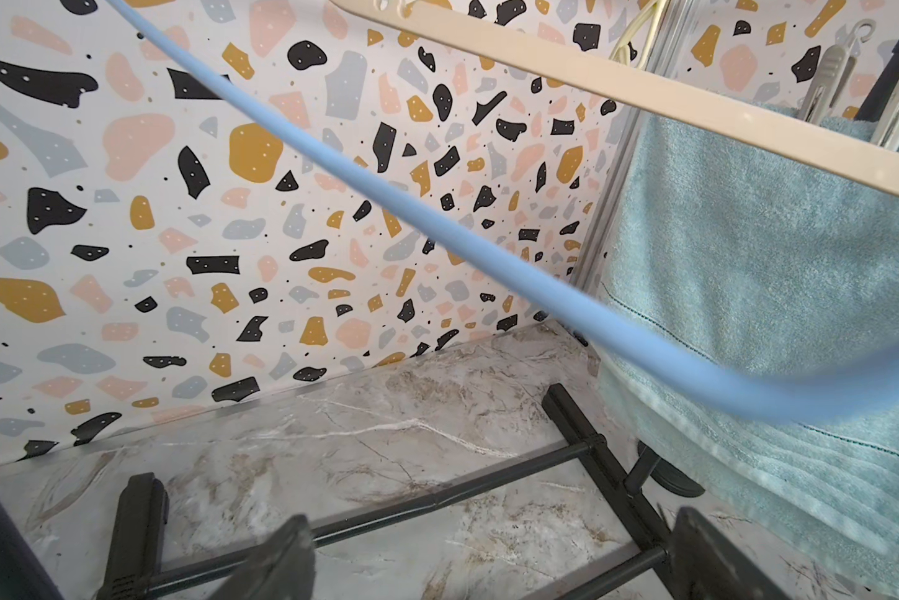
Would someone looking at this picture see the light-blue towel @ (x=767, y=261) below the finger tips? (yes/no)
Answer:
no
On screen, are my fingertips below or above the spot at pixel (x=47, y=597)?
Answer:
above
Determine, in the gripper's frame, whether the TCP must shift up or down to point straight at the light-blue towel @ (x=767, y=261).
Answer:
down
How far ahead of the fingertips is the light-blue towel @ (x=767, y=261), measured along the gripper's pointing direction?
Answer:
around 22.4 cm
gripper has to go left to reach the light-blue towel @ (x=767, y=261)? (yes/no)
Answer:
no
